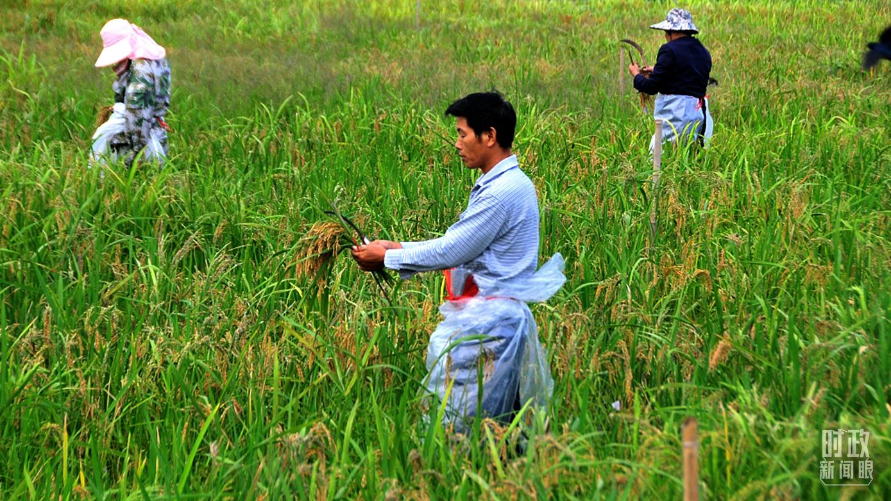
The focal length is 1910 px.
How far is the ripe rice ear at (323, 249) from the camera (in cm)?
598.0
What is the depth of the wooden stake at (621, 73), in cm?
1516.4
